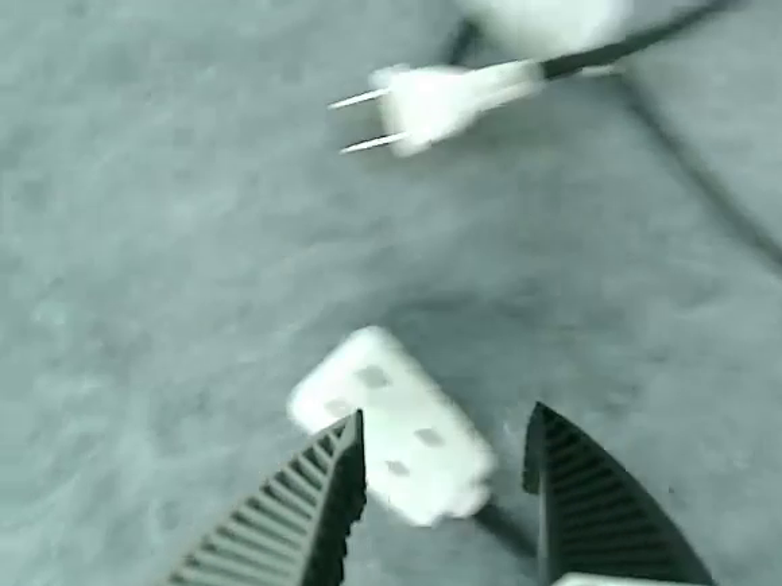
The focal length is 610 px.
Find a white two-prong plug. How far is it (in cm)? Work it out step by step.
Position in the image: (429, 104)
Edges: (430, 67), (449, 136)
Size in pixels = √((449 - 430)² + (136 - 67)²) = 72 px
Physical size ≈ 1.8 cm
Depth = focal length · physical size / size in pixels = 610 · 1.8 / 72 = 15.2 cm
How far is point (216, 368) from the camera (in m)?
0.174
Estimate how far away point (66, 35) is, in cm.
17.4
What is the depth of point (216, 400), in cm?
17.3
